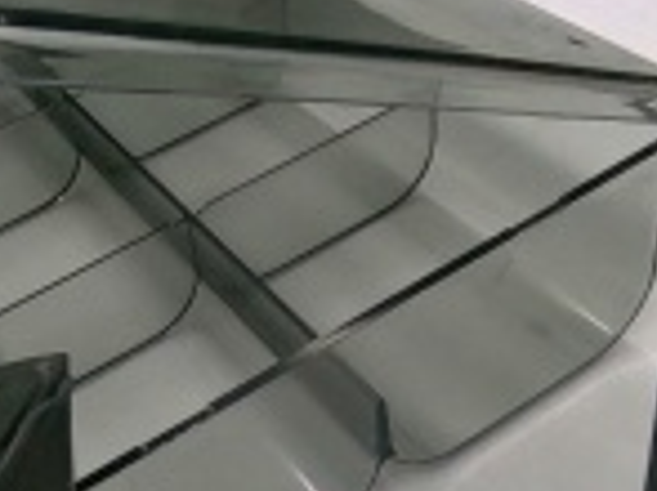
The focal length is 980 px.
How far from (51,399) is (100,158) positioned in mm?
139

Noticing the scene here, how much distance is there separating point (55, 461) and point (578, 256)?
0.313ft

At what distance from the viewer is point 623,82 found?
156mm

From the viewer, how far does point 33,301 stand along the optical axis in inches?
8.25

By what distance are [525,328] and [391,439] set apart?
28 mm

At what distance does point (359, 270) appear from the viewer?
0.675ft

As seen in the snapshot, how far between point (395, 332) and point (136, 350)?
0.249 feet

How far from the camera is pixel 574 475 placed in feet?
0.537

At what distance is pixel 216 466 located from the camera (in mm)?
129

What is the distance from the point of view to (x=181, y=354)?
19.3cm

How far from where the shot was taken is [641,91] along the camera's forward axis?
157 mm

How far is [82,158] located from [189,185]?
2.8 cm

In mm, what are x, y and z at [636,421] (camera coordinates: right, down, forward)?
(53, 31, 171)

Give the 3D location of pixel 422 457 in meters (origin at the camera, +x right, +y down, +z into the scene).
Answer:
(0.016, 0.036, 0.163)

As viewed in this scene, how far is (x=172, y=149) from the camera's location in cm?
24.8

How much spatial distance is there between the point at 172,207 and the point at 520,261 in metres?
0.077

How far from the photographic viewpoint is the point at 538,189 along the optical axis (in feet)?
0.703

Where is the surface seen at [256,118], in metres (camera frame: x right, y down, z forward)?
(-0.019, -0.032, 0.253)
